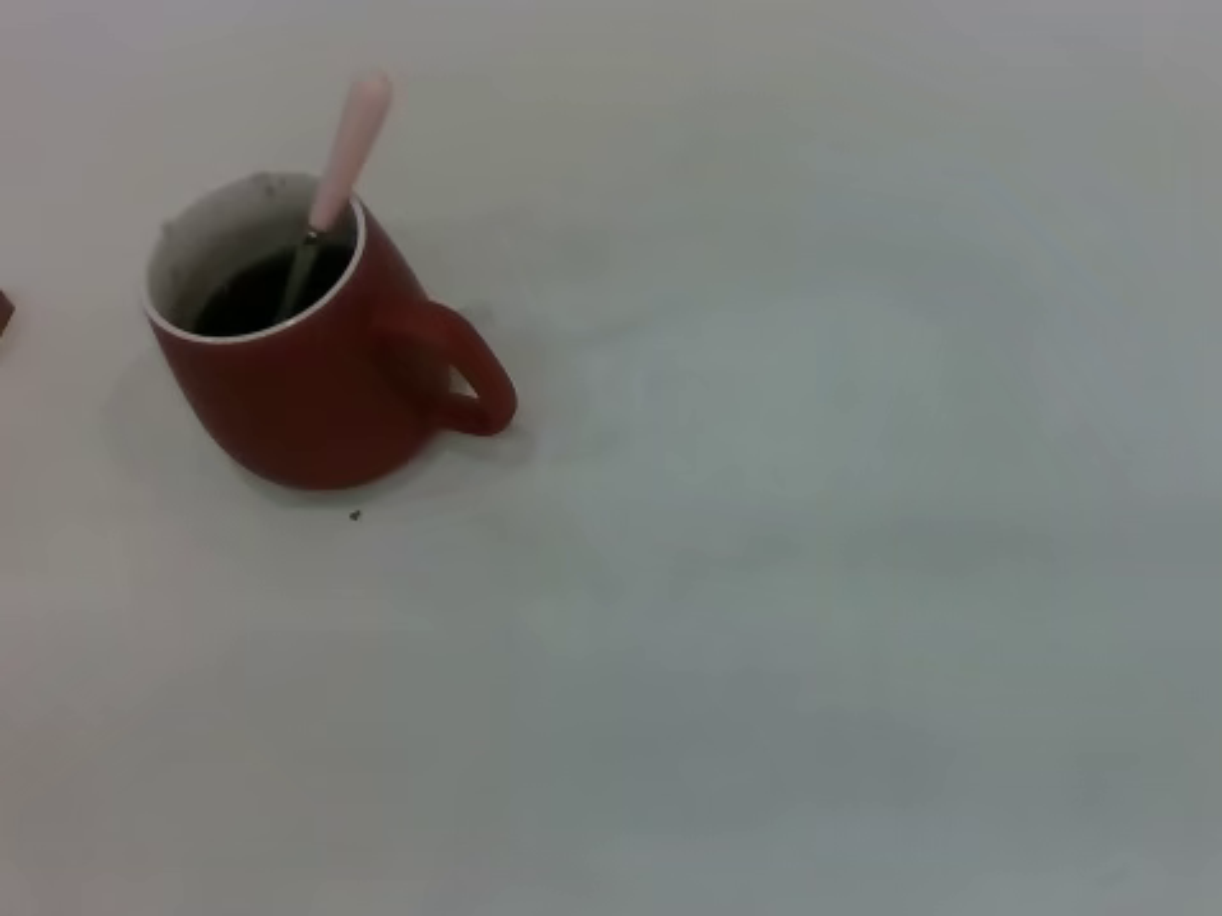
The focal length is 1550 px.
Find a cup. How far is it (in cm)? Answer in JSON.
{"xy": [325, 396], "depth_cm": 54.7}
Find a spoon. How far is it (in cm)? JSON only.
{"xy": [371, 90], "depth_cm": 67.6}
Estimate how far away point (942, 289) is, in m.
0.617
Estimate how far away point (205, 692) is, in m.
0.550
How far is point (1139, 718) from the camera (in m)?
0.519
